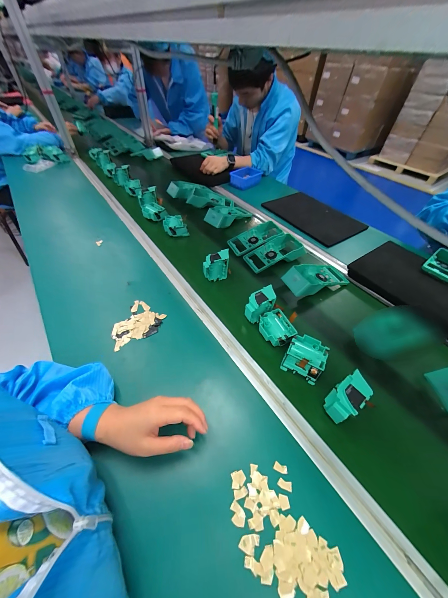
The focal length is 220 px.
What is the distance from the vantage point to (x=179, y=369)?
44.8 cm

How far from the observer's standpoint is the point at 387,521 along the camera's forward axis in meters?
0.31

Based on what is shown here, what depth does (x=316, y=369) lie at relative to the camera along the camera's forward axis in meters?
0.43

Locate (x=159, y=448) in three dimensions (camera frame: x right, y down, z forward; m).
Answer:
(-0.089, 0.207, 0.304)

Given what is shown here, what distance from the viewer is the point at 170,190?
0.91 meters

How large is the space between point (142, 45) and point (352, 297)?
2.216 ft

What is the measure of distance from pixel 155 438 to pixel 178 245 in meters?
0.59

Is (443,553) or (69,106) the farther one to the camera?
(69,106)

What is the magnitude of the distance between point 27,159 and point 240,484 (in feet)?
5.26

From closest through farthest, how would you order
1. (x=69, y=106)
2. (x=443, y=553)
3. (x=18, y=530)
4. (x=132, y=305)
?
(x=18, y=530) < (x=443, y=553) < (x=132, y=305) < (x=69, y=106)

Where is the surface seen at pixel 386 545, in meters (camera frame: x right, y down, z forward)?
(0.218, 0.330, 0.294)

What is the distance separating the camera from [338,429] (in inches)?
15.20

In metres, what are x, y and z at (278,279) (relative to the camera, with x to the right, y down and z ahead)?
(0.160, -0.057, 0.643)

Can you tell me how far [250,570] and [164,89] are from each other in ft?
6.83

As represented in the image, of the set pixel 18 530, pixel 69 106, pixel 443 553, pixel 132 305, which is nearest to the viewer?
pixel 18 530

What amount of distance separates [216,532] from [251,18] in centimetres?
57.1

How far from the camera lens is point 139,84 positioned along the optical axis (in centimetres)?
110.9

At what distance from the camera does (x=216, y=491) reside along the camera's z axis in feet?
1.08

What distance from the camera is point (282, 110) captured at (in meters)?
1.08

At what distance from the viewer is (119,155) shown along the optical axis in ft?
4.16

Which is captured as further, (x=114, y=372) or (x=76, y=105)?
(x=76, y=105)

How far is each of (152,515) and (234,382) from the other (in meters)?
0.22

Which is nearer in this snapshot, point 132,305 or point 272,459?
point 272,459
